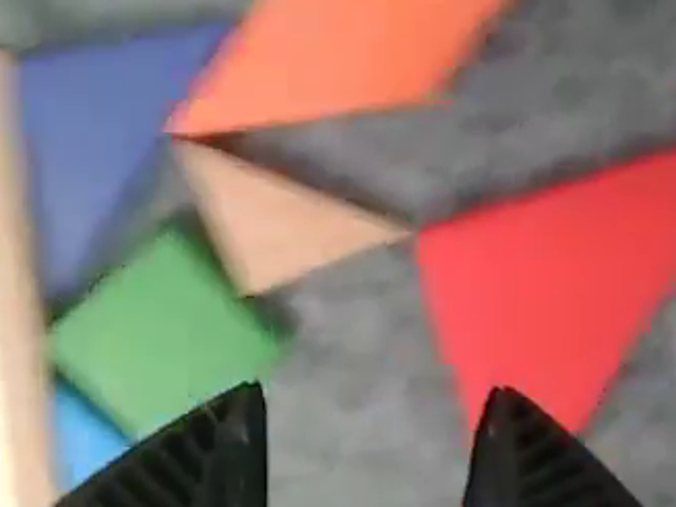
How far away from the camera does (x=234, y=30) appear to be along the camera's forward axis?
7.25 inches

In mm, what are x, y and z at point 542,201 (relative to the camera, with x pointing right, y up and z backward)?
(41, 10, -187)

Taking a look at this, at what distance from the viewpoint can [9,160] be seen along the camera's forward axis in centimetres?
18.7

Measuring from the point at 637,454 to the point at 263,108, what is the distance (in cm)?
10.6

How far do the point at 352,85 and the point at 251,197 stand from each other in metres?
0.030

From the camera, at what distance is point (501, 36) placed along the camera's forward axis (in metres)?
0.185

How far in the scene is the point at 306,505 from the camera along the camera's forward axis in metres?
0.207

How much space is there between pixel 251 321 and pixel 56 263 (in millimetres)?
43

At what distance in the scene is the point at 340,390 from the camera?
0.201 m

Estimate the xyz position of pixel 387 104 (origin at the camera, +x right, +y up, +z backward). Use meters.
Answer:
(0.010, 0.029, -0.185)

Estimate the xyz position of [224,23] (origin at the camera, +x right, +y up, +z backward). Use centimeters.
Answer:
(-2.2, 4.5, -18.5)

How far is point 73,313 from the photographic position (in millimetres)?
192

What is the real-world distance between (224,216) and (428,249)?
0.042m

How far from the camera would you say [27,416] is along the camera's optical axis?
0.198 m

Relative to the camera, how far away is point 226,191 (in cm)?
18.5

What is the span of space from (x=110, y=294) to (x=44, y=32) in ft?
0.180

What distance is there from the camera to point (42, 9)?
18.8 cm

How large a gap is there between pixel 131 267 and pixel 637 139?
0.104m
